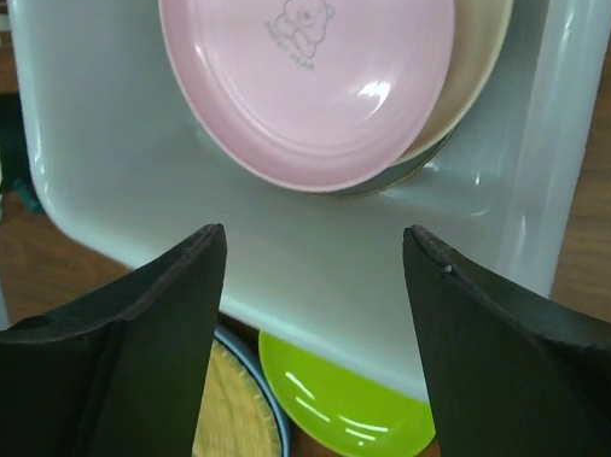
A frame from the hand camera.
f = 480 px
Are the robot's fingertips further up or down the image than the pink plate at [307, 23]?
down
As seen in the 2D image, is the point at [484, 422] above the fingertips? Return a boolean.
false
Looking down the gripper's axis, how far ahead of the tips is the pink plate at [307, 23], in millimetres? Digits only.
163
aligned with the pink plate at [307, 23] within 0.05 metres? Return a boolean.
true
